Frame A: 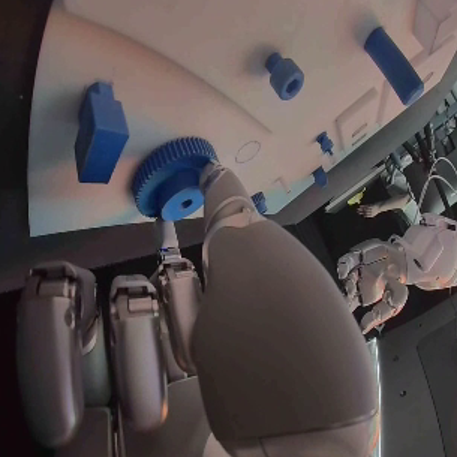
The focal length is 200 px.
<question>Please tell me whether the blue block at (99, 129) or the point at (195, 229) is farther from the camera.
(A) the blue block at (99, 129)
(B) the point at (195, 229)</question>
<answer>B</answer>
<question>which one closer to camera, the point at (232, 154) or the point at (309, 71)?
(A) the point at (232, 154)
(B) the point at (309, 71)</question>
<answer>B</answer>
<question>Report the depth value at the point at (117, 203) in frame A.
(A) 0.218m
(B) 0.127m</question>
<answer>B</answer>
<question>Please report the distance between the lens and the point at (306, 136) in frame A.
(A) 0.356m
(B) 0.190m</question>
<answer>B</answer>
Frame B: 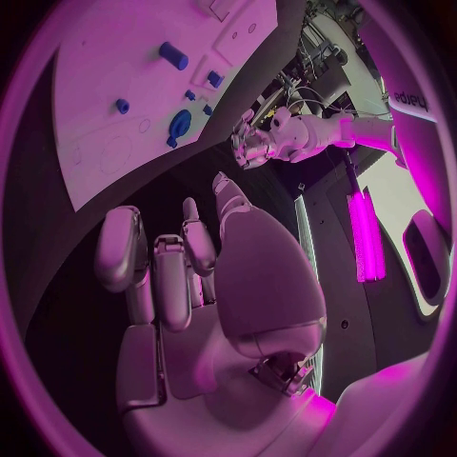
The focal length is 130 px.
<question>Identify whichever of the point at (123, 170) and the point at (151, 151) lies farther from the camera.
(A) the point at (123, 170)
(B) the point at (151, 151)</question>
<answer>B</answer>
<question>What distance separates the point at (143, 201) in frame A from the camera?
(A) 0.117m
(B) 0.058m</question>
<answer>A</answer>
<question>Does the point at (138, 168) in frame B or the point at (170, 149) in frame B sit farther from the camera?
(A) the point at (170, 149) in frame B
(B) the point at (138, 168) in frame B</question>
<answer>A</answer>
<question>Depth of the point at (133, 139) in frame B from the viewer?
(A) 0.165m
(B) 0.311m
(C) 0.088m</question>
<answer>A</answer>
